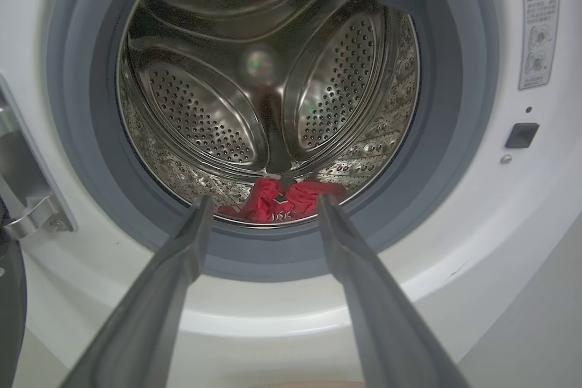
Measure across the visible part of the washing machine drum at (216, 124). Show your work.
True size ~ 33.4 cm
Endpoints: (56, 123), (485, 126)
Size in pixels = sqrt((485 - 56)**2 + (126 - 123)**2) = 429 px
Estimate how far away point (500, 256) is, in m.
0.273
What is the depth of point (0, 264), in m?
0.189
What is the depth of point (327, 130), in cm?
62.7
